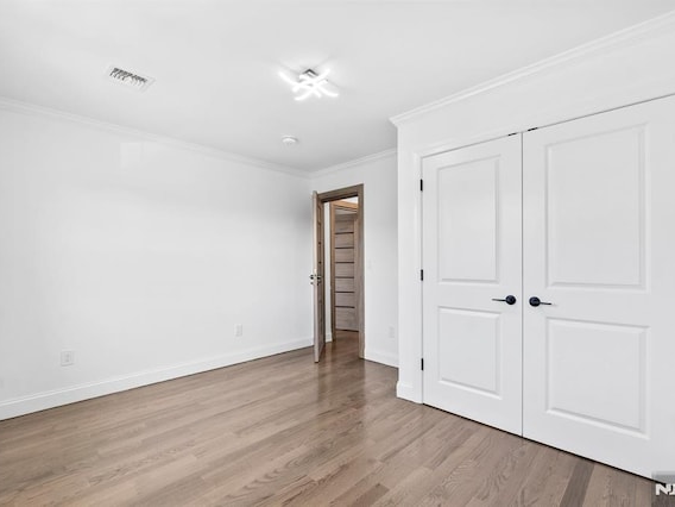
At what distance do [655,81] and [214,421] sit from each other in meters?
3.56

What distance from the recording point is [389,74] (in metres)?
2.40

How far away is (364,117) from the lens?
10.2 feet

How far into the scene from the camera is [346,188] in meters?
4.51

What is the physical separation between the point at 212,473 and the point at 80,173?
273cm

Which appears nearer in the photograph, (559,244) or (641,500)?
(641,500)

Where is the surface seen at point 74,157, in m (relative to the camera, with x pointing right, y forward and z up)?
(-2.28, 3.13, 0.83)

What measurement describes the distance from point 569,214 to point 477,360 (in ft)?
3.92

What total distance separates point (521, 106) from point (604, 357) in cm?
169

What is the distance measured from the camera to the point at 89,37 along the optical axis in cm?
205

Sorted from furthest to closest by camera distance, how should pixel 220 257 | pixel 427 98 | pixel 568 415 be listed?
pixel 220 257 > pixel 427 98 > pixel 568 415

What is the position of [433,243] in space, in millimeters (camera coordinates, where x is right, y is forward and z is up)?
(785, 2862, 82)

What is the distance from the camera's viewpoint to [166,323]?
367 centimetres

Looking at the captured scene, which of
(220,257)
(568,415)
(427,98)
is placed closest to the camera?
(568,415)

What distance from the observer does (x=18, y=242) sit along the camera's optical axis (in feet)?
9.34

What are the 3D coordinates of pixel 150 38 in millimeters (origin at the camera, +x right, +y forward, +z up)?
(-1069, 2053, 1229)

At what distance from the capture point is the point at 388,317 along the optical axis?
413 cm

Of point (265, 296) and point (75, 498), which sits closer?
point (75, 498)

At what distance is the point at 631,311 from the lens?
1.95m

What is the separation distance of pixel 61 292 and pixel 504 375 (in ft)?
11.8

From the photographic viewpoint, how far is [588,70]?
6.94ft

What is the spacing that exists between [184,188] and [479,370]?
334 centimetres
